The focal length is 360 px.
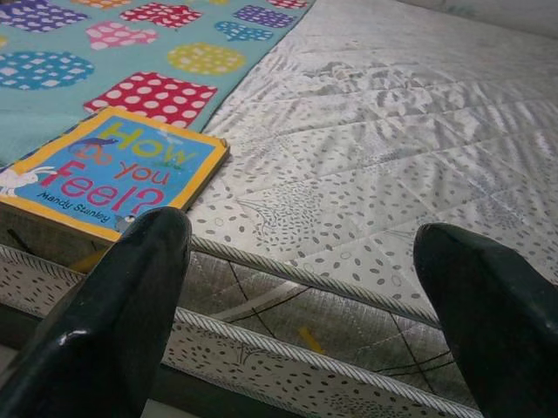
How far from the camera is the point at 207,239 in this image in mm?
319

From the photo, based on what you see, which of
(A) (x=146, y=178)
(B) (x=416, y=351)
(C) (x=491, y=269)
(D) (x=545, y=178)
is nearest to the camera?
(C) (x=491, y=269)

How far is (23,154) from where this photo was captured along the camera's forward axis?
0.349m

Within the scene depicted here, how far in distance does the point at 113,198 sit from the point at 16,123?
172 millimetres

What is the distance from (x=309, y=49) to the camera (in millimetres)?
741

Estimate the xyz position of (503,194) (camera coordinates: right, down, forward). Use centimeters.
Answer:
(28.2, -2.0, 44.6)

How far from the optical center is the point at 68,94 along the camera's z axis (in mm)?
462

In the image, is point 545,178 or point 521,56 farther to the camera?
point 521,56

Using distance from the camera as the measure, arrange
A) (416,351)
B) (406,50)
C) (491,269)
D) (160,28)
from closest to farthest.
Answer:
(491,269) < (416,351) < (160,28) < (406,50)

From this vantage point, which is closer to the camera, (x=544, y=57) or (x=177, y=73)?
(x=177, y=73)

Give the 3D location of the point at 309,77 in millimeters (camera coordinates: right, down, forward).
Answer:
(51, -235, 630)

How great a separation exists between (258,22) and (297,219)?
2.096 feet

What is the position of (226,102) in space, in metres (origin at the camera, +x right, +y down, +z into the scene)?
(-0.079, -0.157, 0.517)

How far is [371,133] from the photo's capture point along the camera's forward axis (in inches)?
20.11

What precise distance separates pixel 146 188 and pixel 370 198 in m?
0.235

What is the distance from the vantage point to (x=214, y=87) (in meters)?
0.537

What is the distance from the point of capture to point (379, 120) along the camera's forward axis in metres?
0.545

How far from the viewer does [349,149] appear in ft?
1.547

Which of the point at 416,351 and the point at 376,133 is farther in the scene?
the point at 376,133

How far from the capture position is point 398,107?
1.938ft

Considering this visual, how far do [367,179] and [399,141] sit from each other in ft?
0.406

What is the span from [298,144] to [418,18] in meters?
0.934

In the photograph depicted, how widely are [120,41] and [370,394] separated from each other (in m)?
0.654
